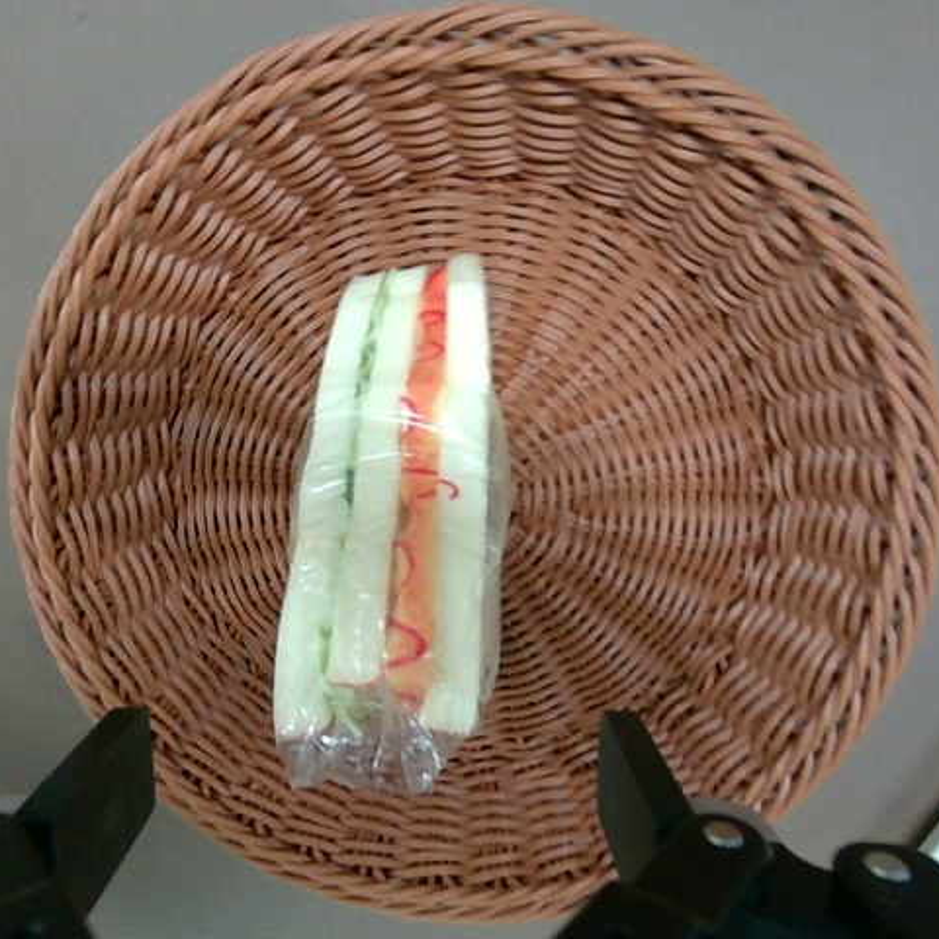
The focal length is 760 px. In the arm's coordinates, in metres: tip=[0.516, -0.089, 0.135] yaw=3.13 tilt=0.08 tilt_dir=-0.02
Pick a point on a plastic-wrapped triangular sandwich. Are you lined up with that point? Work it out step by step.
Plastic-wrapped triangular sandwich: at (396, 531)
Where the gripper would land: (386, 705)
Gap right in the picture ≈ 0.000 m
Gap up in the picture ≈ 0.034 m
Picture right, in the arm's axes = (cos(yaw), sin(yaw)) = (cos(3.13), sin(3.13)) = (-1.000, 0.012)
Picture up, in the arm's axes = (-sin(yaw), cos(yaw)) = (-0.012, -1.000)
Move = gap right × picture right + gap up × picture up = 0.000 × (-1.000, 0.012) + 0.034 × (-0.012, -1.000) = (0.000, -0.034) m
New position = tip + move = (0.516, -0.089) + (0.000, -0.034) = (0.516, -0.123) m
Length of the move = √(0.000² + (-0.034)²) = 0.034 m
Lined up (within 0.02 m)? 0.034 ≥ 0.02, so no
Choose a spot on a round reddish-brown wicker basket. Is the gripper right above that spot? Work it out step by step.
Round reddish-brown wicker basket: at (746, 392)
Where the gripper would land: (386, 705)
Gap right in the picture ≈ 0.113 m
Gap up in the picture ≈ 0.064 m
Picture right, in the arm's axes = (cos(yaw), sin(yaw)) = (cos(3.13), sin(3.13)) = (-1.000, 0.012)
Picture up, in the arm's axes = (-sin(yaw), cos(yaw)) = (-0.012, -1.000)
Move = gap right × picture right + gap up × picture up = 0.113 × (-1.000, 0.012) + 0.064 × (-0.012, -1.000) = (-0.114, -0.063) m
New position = tip + move = (0.516, -0.089) + (-0.114, -0.063) = (0.402, -0.152) m
Length of the move = √((-0.114)² + (-0.063)²) = 0.130 m
Lined up (within 0.02 m)? 0.130 ≥ 0.02, so no
